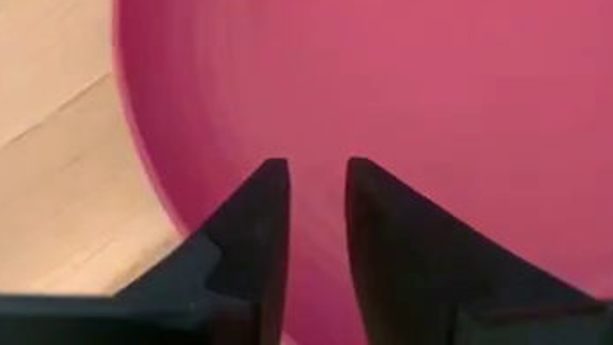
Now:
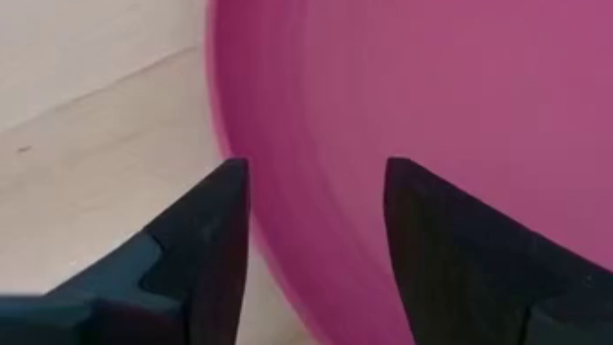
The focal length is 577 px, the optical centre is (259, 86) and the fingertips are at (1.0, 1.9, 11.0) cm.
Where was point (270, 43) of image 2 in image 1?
[184, 56]
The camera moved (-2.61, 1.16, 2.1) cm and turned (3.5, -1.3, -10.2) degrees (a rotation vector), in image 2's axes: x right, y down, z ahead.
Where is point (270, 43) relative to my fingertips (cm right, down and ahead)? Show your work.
Same point in image 1: (184, 56)
Lens distortion: small
Without the rotation = (184, 56) rotated by (-3.5, 1.3, 10.2) degrees = (201, 80)
Shift in x = 201 - 270 = -69 px
Pixels from centre = 201 - 259 = -58 px
Depth = (focal length * move right - pixels from centre * move ahead) / shift = (577 * (-2.61) - (-58) * 2.1) / (-69) = (-1505.97 - (-121.8)) / (-69) = -1384.17 / (-69) = 20.1 cm
Right of the camera = (x - centre x) * depth / focal length = (270 - 259) * 20.1 / 577 = 0.4 cm
Down from the camera = (y - centre y) * depth / focal length = (43 - 86) * 20.1 / 577 = -1.5 cm
From the fingertips = (right, down, depth) - fingertips = (0.4, -1.5, 20.1) - (1.0, 1.9, 11.0) = (-0.6, -3.4, 9.1) cm
Between the fingers? no
